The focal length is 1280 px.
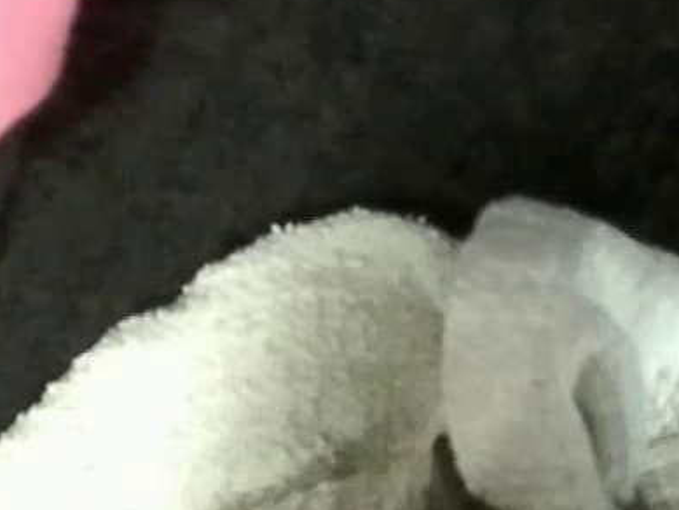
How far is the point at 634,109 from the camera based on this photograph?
0.628 feet

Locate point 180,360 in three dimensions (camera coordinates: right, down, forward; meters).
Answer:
(-0.023, 0.015, 0.185)

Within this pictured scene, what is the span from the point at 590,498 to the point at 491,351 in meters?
0.023

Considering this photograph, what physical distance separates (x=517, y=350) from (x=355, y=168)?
50 mm

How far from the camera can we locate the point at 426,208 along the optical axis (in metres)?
0.196

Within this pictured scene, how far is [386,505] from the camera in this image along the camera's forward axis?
160 millimetres

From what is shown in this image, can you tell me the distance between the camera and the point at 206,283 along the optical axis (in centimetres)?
19.4

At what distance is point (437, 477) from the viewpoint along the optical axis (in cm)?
15.8

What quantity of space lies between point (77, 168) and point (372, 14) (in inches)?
1.92

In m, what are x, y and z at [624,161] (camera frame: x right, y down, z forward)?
(0.042, -0.014, 0.195)

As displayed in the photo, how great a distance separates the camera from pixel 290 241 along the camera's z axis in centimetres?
19.1

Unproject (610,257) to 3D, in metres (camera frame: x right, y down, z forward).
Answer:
(0.035, 0.001, 0.167)

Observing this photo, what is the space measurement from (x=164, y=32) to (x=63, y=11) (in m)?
0.046

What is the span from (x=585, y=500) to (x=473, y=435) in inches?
0.61

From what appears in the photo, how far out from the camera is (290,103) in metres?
0.188

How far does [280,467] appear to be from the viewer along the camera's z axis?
171mm

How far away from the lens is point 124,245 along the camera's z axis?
196mm
